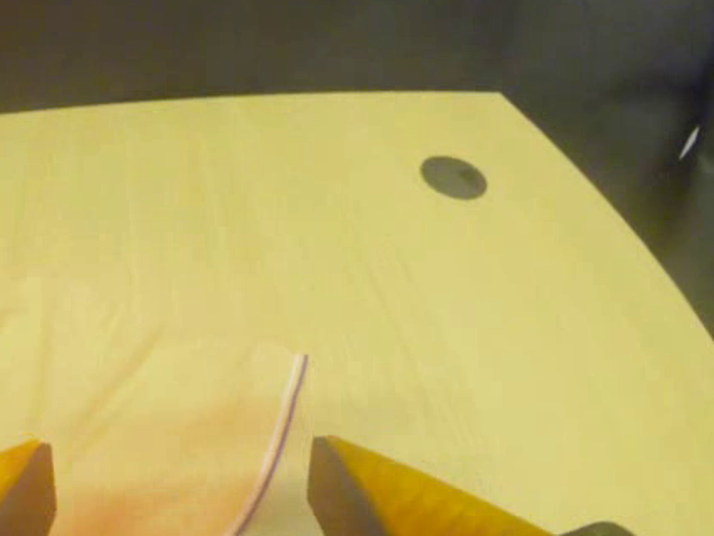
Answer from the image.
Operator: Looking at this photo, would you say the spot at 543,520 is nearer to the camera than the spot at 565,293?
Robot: yes
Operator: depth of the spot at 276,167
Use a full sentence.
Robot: The spot at 276,167 sits 40.4 cm from the camera.
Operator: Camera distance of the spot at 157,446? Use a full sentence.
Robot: From where the picture was taken, the spot at 157,446 is about 23.3 cm away.
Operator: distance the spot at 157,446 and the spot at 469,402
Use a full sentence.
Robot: From the spot at 157,446 to the spot at 469,402 it is 16.5 cm.
